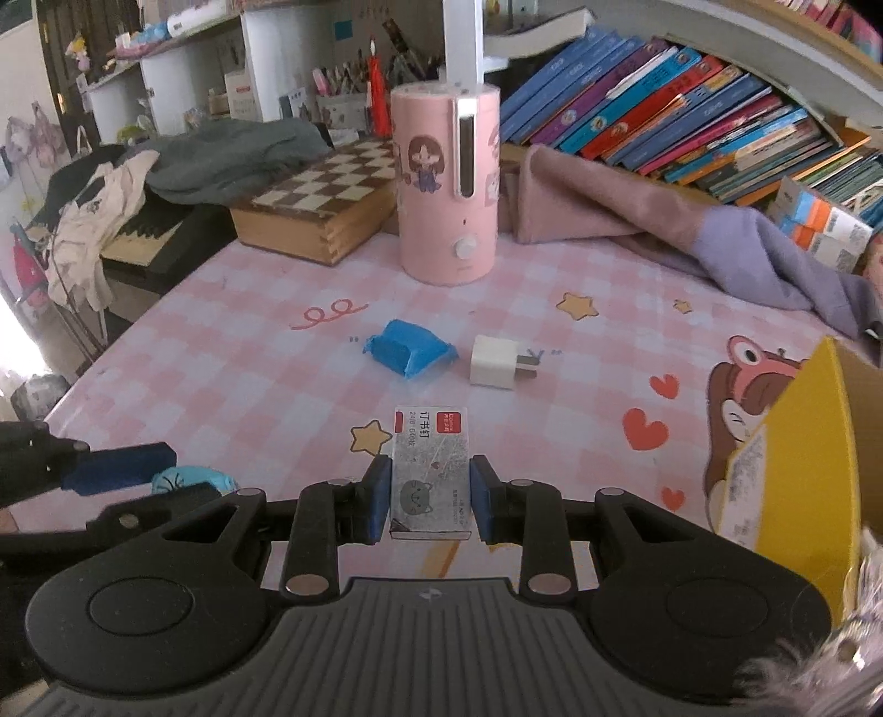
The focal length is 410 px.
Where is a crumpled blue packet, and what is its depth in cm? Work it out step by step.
Pixel: (411, 353)
Opposite edges: (396, 372), (425, 328)
Span in pixels = √((425 - 396)² + (372 - 328)²) = 53 px
Actual span ≈ 3.6 cm
Depth = focal length × actual span / span in pixels = 410 × 3.6 / 53 = 27.8 cm
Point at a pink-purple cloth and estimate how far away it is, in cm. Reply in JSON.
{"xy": [689, 236], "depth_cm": 33.1}
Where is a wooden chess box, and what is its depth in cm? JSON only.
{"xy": [320, 203], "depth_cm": 37.5}
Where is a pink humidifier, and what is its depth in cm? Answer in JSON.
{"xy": [447, 187], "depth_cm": 28.4}
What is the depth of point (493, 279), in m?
0.36
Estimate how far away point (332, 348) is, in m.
0.31
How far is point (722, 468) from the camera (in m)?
0.22
